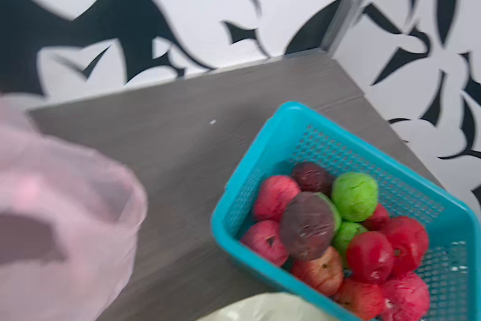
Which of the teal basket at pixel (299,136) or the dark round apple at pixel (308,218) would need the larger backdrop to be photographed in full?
the teal basket
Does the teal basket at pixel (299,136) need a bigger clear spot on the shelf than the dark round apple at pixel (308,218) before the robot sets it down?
yes
